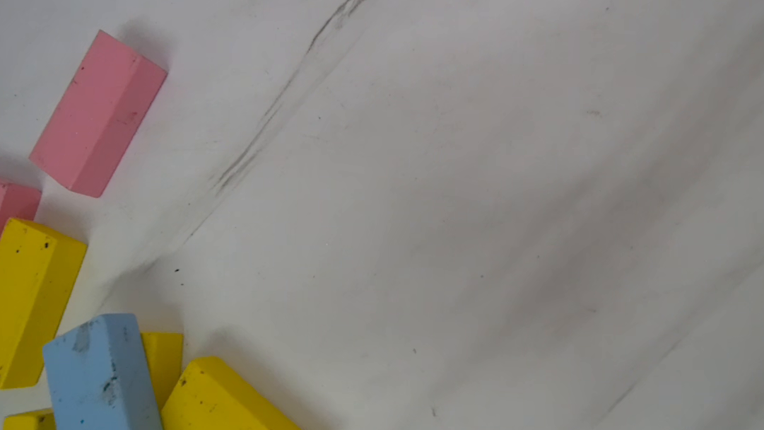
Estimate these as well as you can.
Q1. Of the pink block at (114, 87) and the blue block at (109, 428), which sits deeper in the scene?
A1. pink block

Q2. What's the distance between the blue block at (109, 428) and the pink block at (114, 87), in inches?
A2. 5.0

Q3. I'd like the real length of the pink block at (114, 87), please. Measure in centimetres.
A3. 6.0

